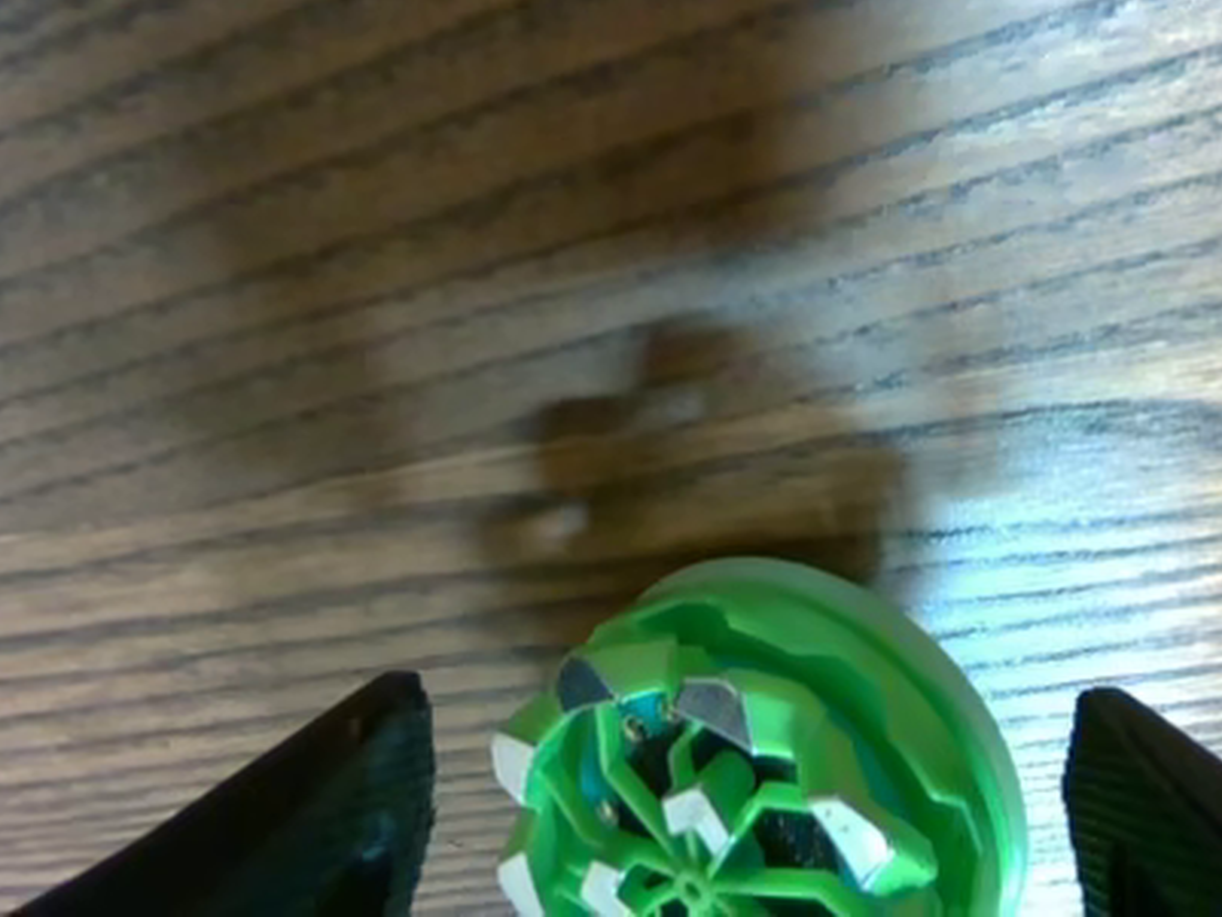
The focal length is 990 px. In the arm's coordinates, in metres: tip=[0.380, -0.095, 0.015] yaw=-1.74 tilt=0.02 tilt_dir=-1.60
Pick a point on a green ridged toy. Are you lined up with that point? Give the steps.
Green ridged toy: pixel (757, 754)
Going straight down, the gripper lands at: (748, 722)
Offset right in the image ≈ 0.001 m
Offset up in the image ≈ 0.002 m
Image right, in the arm's axes = (cos(yaw), sin(yaw)) = (cos(-1.74), sin(-1.74)) = (-0.168, -0.986)
Image up, in the arm's axes = (-sin(yaw), cos(yaw)) = (0.986, -0.168)
Move = offset right × image right + offset up × image up = 0.001 × (-0.168, -0.986) + 0.002 × (0.986, -0.168) = (0.002, -0.001) m
Goal = tip + move = (0.380, -0.095) + (0.002, -0.001) = (0.382, -0.096) m
Length of the move = √(0.002² + (-0.001)²) = 0.002 m
Lined up (within 0.02 m)? 0.002 < 0.02, so yes
